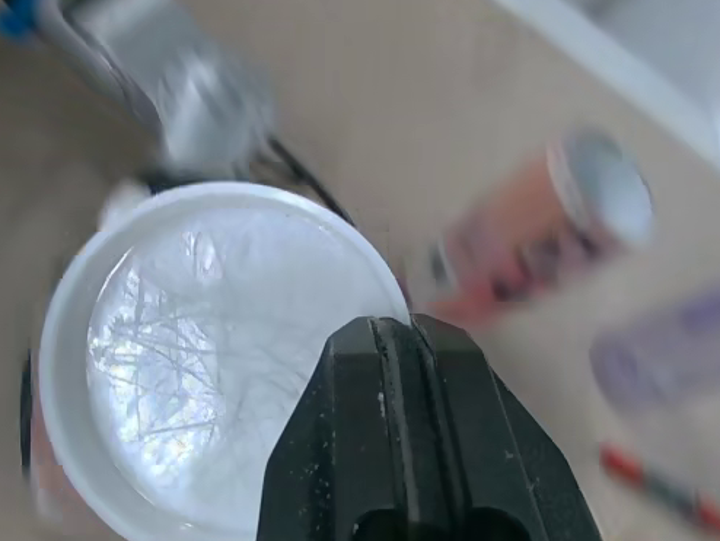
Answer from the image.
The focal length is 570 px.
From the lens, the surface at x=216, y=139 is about 27 cm away.
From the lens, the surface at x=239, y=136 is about 28 cm away.
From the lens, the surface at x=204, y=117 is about 27 cm away.
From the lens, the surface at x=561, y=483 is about 6 cm away.
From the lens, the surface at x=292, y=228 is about 11 cm away.
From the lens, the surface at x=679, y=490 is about 44 cm away.
